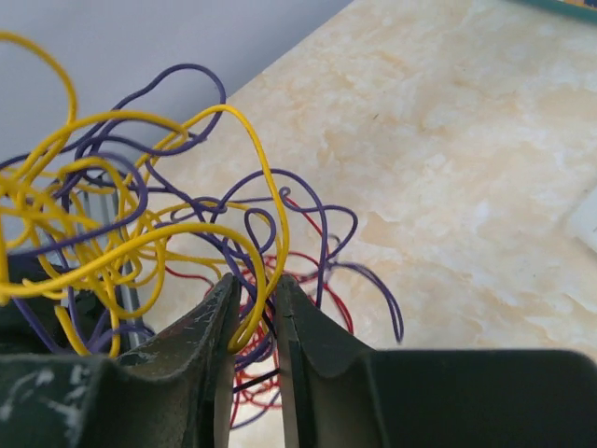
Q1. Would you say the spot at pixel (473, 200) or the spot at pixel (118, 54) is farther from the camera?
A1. spot at pixel (118, 54)

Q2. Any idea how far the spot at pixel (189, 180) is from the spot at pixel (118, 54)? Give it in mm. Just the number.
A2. 193

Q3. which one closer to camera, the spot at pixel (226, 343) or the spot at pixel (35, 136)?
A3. spot at pixel (226, 343)

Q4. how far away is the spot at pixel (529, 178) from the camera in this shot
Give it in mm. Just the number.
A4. 313

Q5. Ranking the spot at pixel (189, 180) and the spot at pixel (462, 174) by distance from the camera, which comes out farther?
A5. spot at pixel (189, 180)

